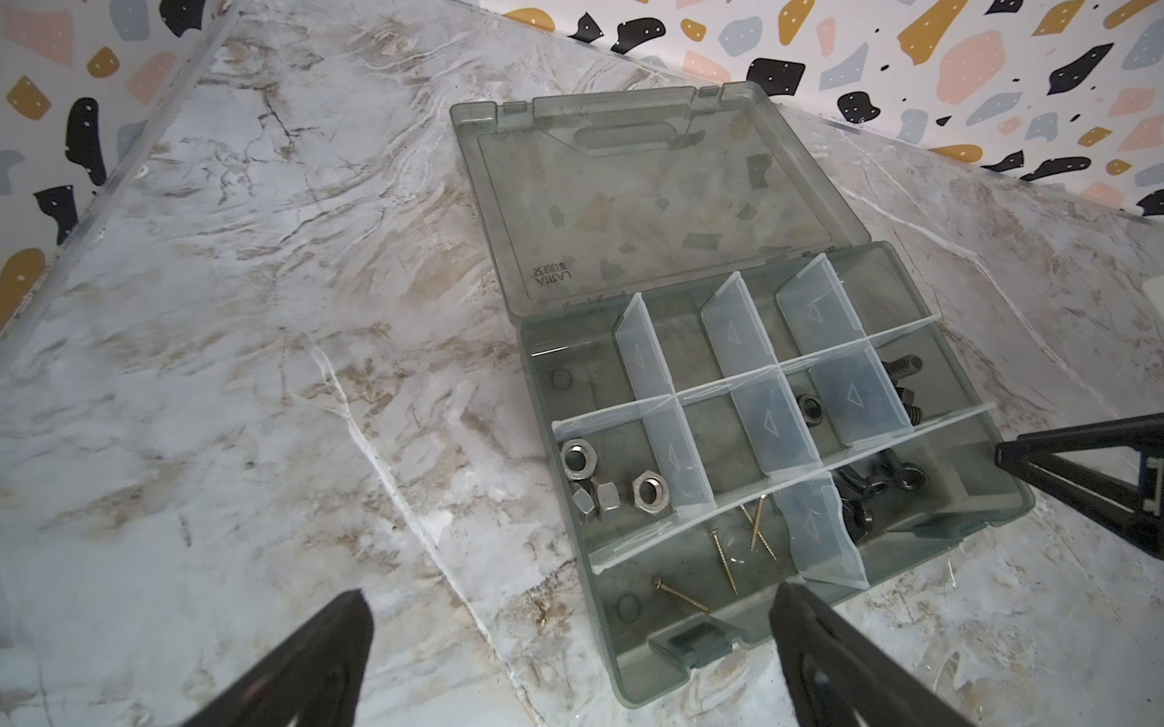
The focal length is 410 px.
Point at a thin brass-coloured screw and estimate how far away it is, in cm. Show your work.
Position in the image: (661, 584)
Endpoints: (654, 580), (705, 612)
Size in the image = √((705 − 654)² + (612 − 580)²) = 60 px
Physical size ≈ 3.8 cm
Distance from the camera = focal length × physical size / size in the image = 410 × 3.8 / 60 = 26.0 cm
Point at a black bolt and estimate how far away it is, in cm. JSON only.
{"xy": [903, 367], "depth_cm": 30.4}
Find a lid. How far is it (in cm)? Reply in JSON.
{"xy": [636, 190], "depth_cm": 35.0}
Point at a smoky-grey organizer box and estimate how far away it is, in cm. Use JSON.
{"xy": [701, 289], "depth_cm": 28.3}
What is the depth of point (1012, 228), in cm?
41.9
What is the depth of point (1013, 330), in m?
0.376
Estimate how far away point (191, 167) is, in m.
0.289
